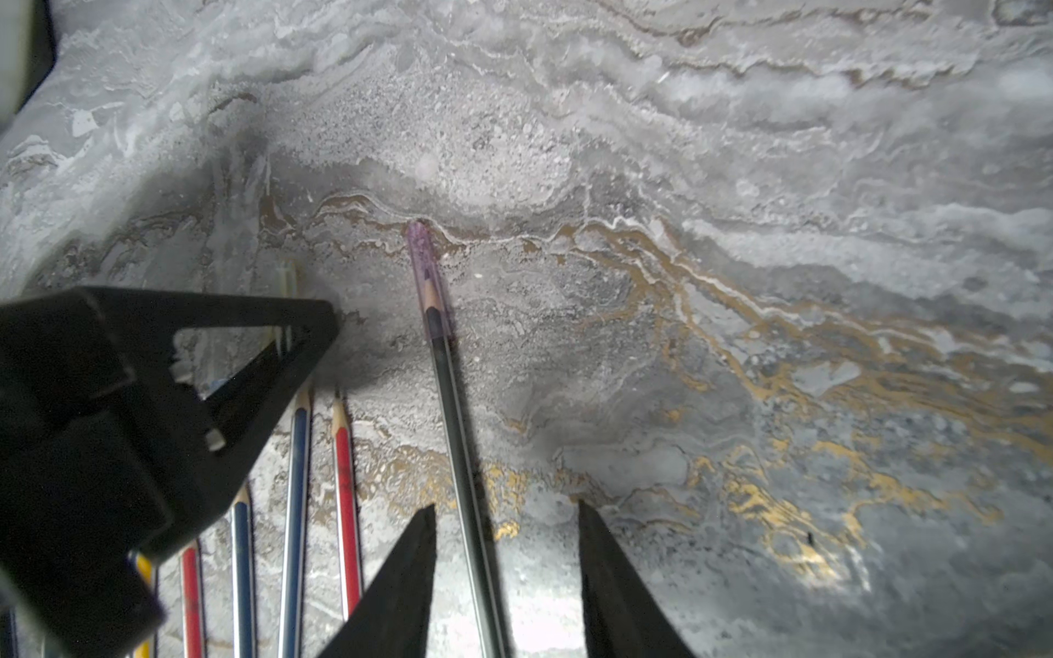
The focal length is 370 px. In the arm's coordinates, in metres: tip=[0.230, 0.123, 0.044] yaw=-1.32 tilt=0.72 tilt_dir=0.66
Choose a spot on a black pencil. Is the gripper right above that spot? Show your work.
Black pencil: at (454, 410)
Going straight down, the gripper lands at: (545, 498)
Gap right in the image ≈ -0.034 m
Gap up in the image ≈ 0.027 m
Image right, in the arm's axes = (cos(yaw), sin(yaw)) = (cos(-1.32), sin(-1.32)) = (0.248, -0.969)
Image up, in the arm's axes = (-sin(yaw), cos(yaw)) = (0.969, 0.248)
Move = gap right * image right + gap up * image up = -0.034 * (0.248, -0.969) + 0.027 * (0.969, 0.248) = (0.018, 0.040) m
Goal = tip + move = (0.230, 0.123) + (0.018, 0.040) = (0.248, 0.163) m
Distance to move = sqrt(0.018^2 + 0.040^2) = 0.044 m
Lined up (within 0.02 m)? 0.044 >= 0.02, so no
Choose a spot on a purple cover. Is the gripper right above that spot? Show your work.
Purple cover: at (424, 267)
Going straight down, the gripper lands at: (545, 498)
Gap right in the image ≈ -0.050 m
Gap up in the image ≈ 0.082 m
Image right, in the arm's axes = (cos(yaw), sin(yaw)) = (cos(-1.32), sin(-1.32)) = (0.248, -0.969)
Image up, in the arm's axes = (-sin(yaw), cos(yaw)) = (0.969, 0.248)
Move = gap right * image right + gap up * image up = -0.050 * (0.248, -0.969) + 0.082 * (0.969, 0.248) = (0.067, 0.069) m
Goal = tip + move = (0.230, 0.123) + (0.067, 0.069) = (0.297, 0.192) m
Distance to move = sqrt(0.067^2 + 0.069^2) = 0.096 m
Lined up (within 0.02 m)? 0.096 >= 0.02, so no
